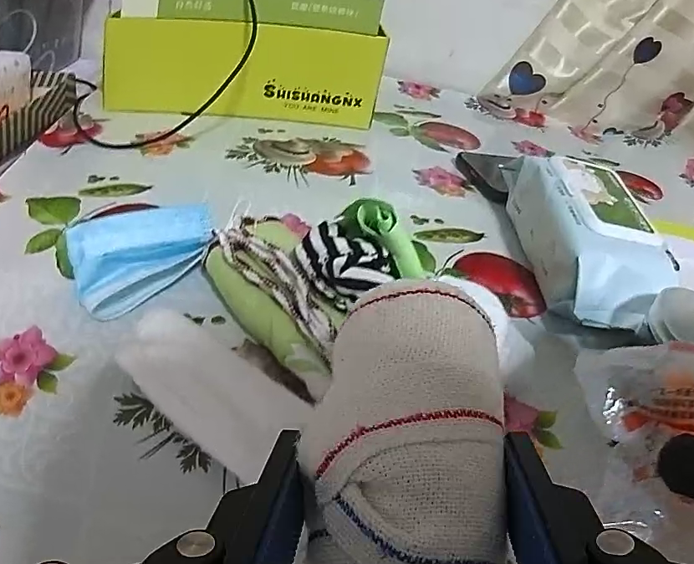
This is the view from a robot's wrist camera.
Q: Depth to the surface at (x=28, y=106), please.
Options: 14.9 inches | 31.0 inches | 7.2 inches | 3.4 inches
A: 14.9 inches
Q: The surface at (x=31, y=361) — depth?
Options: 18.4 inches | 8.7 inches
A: 8.7 inches
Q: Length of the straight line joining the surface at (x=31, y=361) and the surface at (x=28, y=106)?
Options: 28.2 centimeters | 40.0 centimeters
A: 28.2 centimeters
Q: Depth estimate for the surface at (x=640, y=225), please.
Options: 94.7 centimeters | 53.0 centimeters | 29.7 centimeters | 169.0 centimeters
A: 29.7 centimeters
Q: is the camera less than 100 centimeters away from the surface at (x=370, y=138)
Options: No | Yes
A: Yes
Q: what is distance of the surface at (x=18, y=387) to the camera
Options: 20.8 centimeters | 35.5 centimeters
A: 20.8 centimeters
